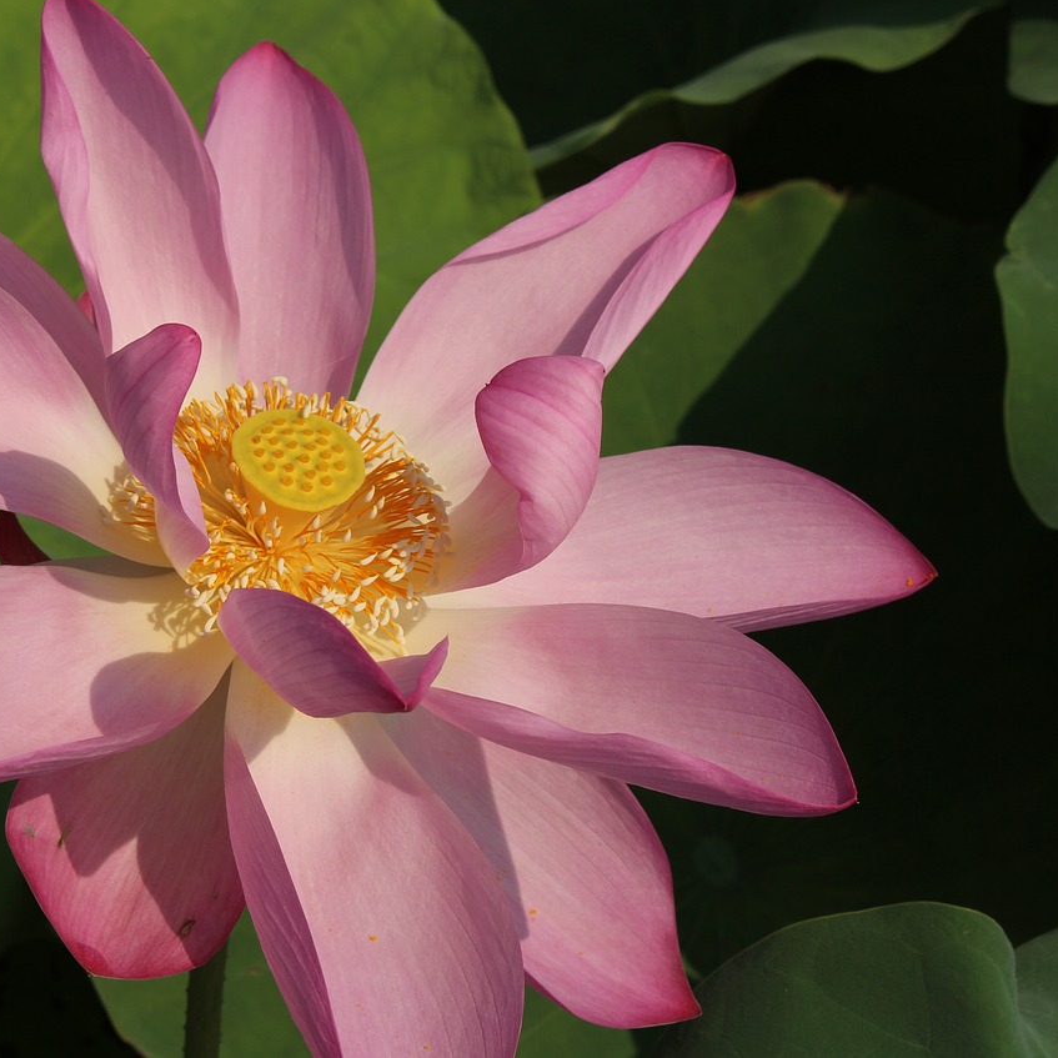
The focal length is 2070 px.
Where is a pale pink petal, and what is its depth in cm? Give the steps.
Pixel: (717, 543)
Edge pixels: (439, 601), (909, 543)
Apparent span = sqrt((909 - 439)^2 + (601 - 543)^2) = 474 px
True span: about 8.4 cm
Distance = focal length * true span / apparent span = 2070 * 8.4 / 474 = 36.7 cm
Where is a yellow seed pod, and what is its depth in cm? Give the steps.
Pixel: (299, 460)
Edge pixels: (234, 439), (362, 479)
Apparent span = sqrt((362 - 234)^2 + (479 - 439)^2) = 134 px
True span: about 2.4 cm
Distance = focal length * true span / apparent span = 2070 * 2.4 / 134 = 37.1 cm
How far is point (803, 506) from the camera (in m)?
0.37
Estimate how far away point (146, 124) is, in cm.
37.4
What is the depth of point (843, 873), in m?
0.48
